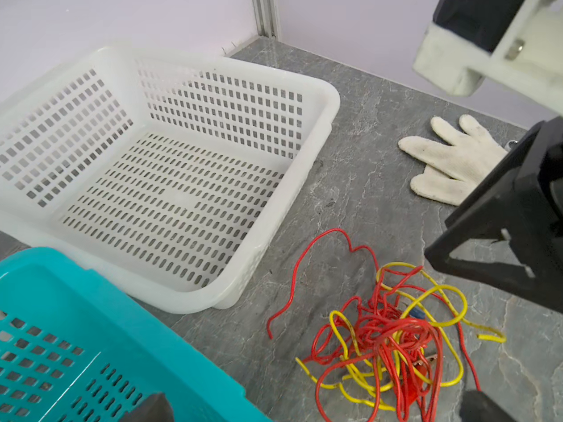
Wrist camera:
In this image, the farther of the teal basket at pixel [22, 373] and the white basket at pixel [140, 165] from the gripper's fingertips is the white basket.
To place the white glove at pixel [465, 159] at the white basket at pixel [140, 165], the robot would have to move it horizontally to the left in the image.
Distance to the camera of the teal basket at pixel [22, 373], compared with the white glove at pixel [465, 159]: closer.
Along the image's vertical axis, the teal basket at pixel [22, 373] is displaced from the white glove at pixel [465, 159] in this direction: down.
